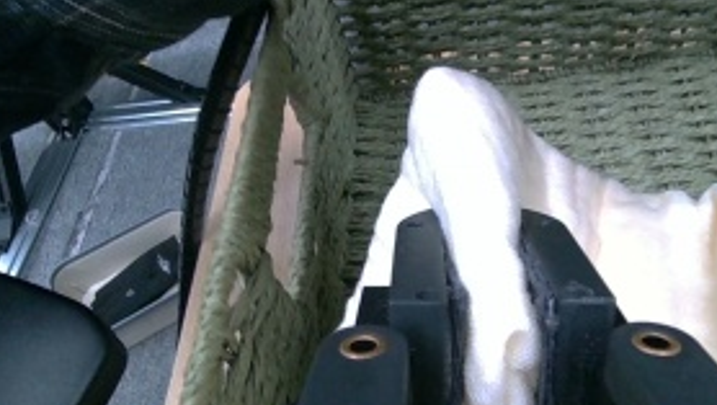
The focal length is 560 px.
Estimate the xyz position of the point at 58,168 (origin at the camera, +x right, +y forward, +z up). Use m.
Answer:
(-0.660, 1.337, 0.073)

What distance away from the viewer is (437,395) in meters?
0.075

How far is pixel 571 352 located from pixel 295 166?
16.8 cm

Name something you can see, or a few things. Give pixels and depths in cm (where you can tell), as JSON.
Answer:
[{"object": "cloth", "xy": [491, 243], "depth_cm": 8.8}, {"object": "plaid sleeve", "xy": [24, 11]}]

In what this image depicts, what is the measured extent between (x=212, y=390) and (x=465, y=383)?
75 mm

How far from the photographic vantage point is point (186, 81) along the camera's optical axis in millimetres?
1432

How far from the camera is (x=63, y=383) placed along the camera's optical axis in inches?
9.58

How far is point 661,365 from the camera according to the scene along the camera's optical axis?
0.060 m

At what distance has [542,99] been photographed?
0.302 metres

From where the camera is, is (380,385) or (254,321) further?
(254,321)

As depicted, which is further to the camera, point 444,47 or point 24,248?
point 24,248

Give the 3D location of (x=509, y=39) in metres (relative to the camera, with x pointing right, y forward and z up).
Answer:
(0.082, 0.296, 0.088)

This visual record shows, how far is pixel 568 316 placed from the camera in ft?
0.232

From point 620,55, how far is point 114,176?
119.2 centimetres

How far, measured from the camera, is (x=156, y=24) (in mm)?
173

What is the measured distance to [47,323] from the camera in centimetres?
25.9

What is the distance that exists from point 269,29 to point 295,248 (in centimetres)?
7.7

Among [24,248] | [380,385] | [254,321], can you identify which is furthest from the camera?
[24,248]
